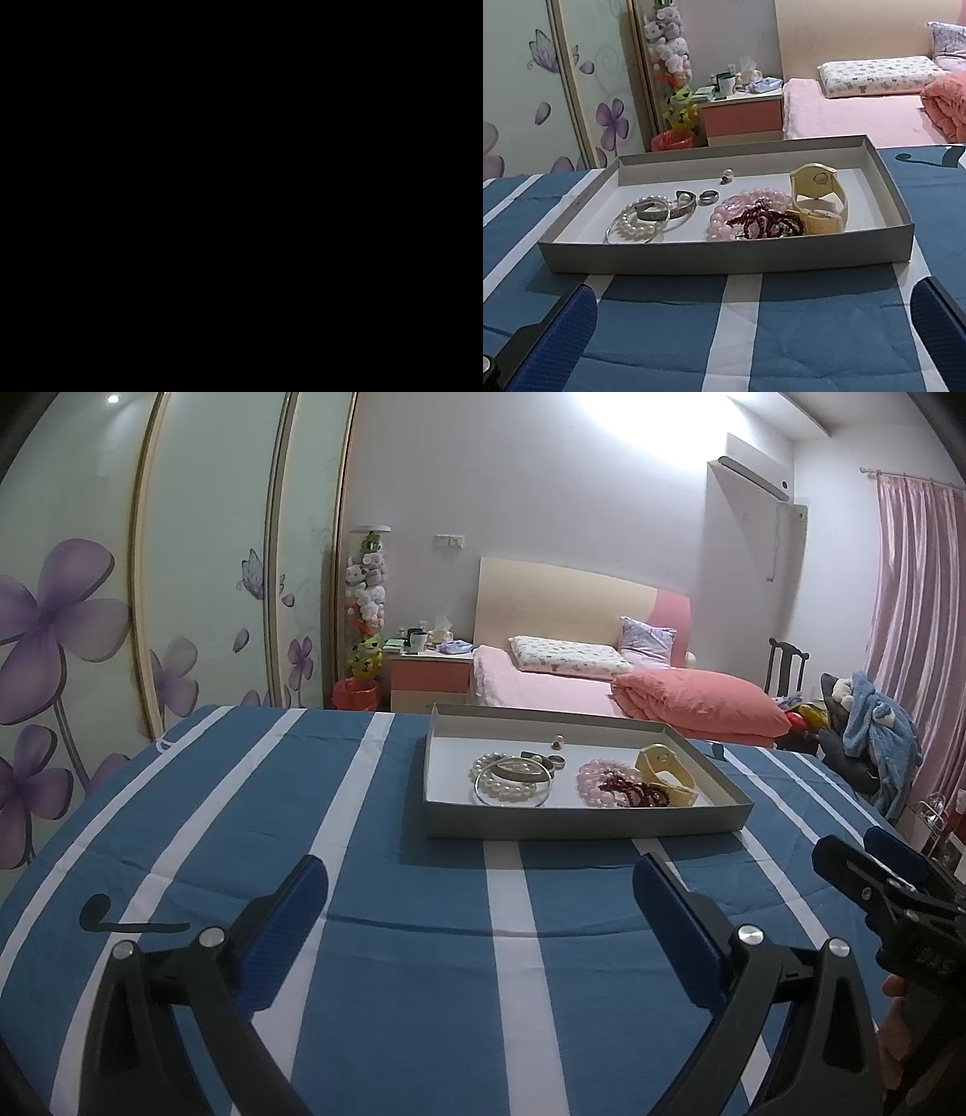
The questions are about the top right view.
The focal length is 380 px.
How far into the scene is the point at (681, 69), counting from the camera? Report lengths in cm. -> 214.1 centimeters
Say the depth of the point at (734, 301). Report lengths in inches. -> 10.8 inches
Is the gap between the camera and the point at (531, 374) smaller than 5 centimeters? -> no
